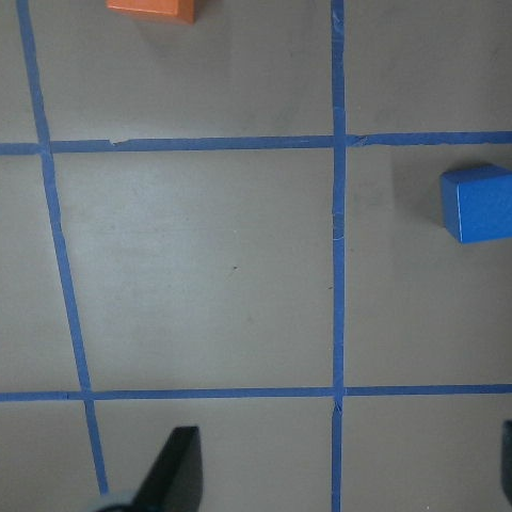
offset fingertips→the blue block near column 481, row 196, gripper frame, all three axes
In mm, please. Leave out the unit. Count left and down and forward as positive.
Answer:
(-116, -78, +225)
